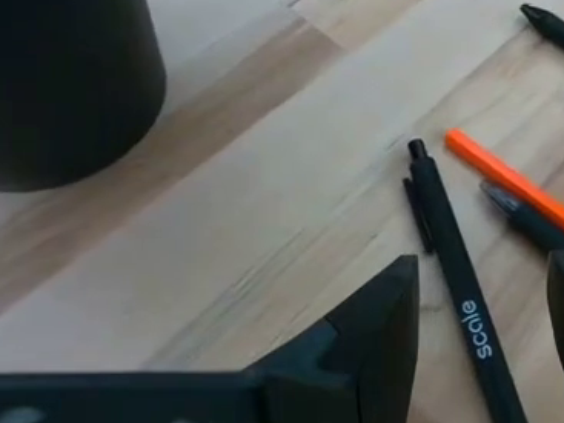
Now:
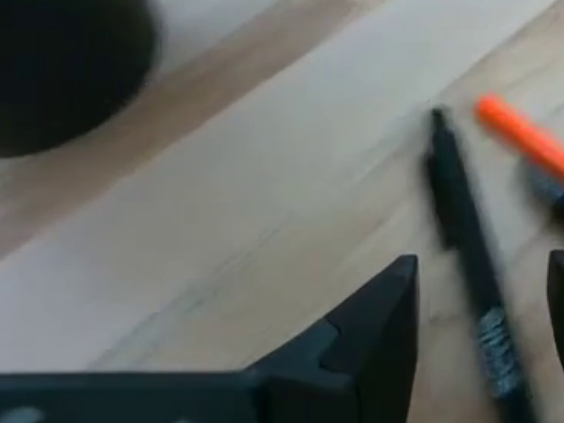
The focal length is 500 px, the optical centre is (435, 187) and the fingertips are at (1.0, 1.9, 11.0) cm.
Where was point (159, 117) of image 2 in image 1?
[169, 152]
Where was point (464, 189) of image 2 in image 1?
[444, 204]
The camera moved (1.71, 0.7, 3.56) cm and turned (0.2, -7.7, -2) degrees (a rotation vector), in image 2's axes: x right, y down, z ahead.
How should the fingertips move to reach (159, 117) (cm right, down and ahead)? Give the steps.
In image 1: (169, 152)
Lens distortion: small
With the camera's turn undone = (169, 152) rotated by (-0.2, 7.7, 2) degrees = (251, 148)
Disparity in x = 251 - 159 = 92 px
Pixels from centre = 251 - 435 = -184 px
Depth = (focal length * move right - pixels from centre * move ahead) / disparity = (500 * 1.71 - (-184) * 3.56) / 92 = (855 - (-655.04)) / 92 = 1510.04 / 92 = 16.4 cm
Right of the camera = (x - centre x) * depth / focal length = (159 - 435) * 16.4 / 500 = -9.1 cm
Down from the camera = (y - centre y) * depth / focal length = (117 - 187) * 16.4 / 500 = -2.3 cm
From the fingertips = (right, down, depth) - fingertips = (-9.1, -2.3, 16.4) - (1.0, 1.9, 11.0) = (-10.1, -4.2, 5.4) cm
Between the fingers? no
